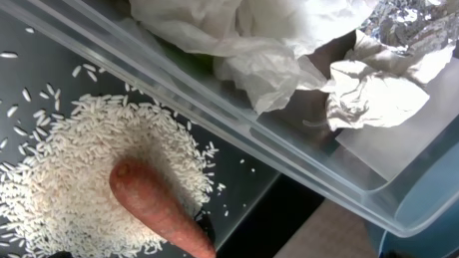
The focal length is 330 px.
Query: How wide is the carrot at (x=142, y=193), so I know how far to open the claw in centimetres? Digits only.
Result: 2.4
